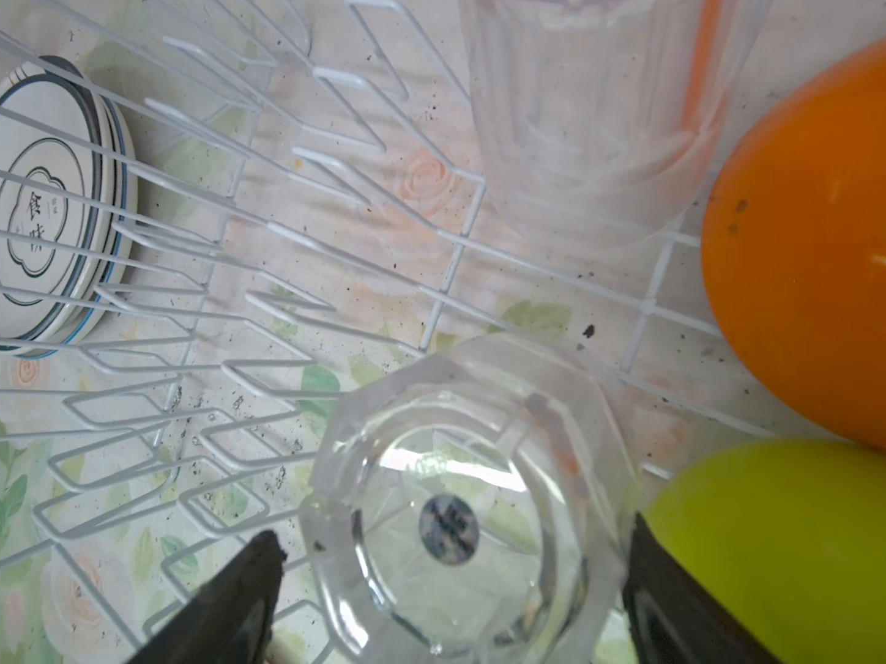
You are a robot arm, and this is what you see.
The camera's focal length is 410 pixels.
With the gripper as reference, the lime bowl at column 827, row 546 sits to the right.
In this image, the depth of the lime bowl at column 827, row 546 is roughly 3.9 inches.
